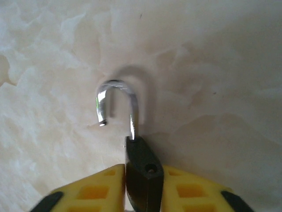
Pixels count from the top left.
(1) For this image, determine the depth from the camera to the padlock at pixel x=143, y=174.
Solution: The padlock at pixel x=143, y=174 sits about 7.3 centimetres away.
